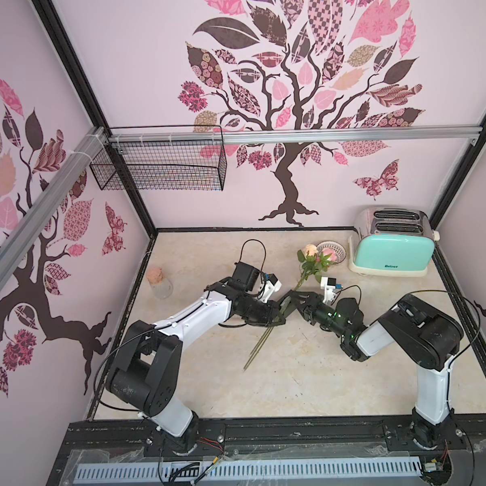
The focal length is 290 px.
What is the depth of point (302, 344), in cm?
91.7
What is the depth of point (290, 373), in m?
0.861
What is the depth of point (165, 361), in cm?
44.6
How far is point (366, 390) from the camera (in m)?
0.834
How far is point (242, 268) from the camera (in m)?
0.734
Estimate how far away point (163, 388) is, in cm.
46.1
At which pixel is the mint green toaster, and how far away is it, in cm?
(386, 247), 100.6 cm
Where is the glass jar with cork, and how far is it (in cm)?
(162, 288), 98.8 cm
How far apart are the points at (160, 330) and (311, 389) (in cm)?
52.5
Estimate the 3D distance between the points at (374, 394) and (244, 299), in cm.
47.1
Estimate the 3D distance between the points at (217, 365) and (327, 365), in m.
0.329
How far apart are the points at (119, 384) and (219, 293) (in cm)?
24.9
